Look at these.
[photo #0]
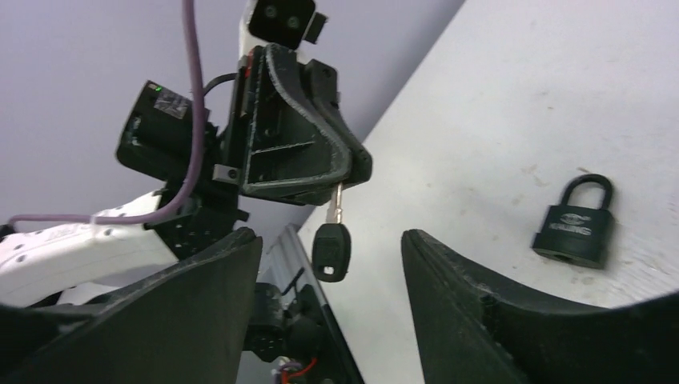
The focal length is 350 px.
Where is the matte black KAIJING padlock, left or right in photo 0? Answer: Right.
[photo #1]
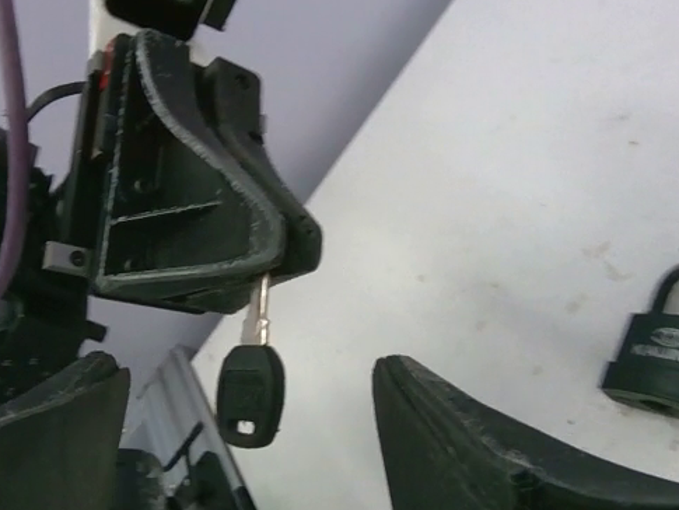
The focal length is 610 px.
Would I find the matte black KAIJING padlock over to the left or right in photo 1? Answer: Right.
